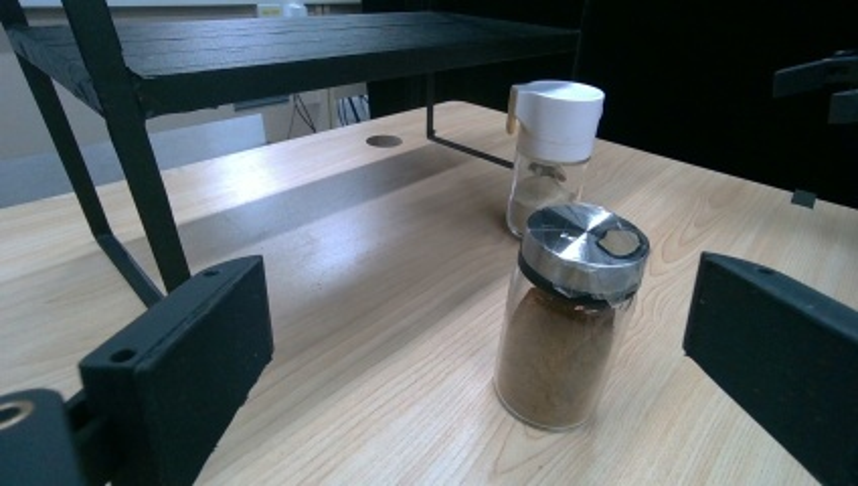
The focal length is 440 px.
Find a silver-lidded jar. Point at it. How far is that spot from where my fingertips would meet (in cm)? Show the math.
Where the fingertips would meet: at (468, 268), depth ≈ 11.2 cm
Silver-lidded jar: at (575, 280), depth ≈ 21.8 cm
Ahead = object depth - fingertip depth = 21.8 - 11.2 = 10.6 cm
Right of the fingertips ≈ 6.3 cm
Down from the fingertips ≈ 1.2 cm
Total distance = sqrt(ahead^2 + right^2 + down^2) = sqrt(10.6^2 + 6.3^2 + 1.2^2) = 12.4 cm
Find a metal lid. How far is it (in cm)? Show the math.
Pixel: (585, 248)
Edge pixels: (525, 236), (645, 266)
Size in pixels = sqrt((645 - 525)^2 + (266 - 236)^2) = 124 px
Real size ≈ 6.0 cm
Depth = focal length * real size / size in pixels = 440 * 6.0 / 124 = 21.3 cm
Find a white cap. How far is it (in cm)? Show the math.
Pixel: (555, 106)
Edge pixels: (508, 117), (598, 124)
Size in pixels = sqrt((598 - 508)^2 + (124 - 117)^2) = 90 px
Real size ≈ 8.4 cm
Depth = focal length * real size / size in pixels = 440 * 8.4 / 90 = 41.1 cm
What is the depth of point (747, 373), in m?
0.08
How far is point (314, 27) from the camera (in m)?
0.41
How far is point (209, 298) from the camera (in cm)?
7.4
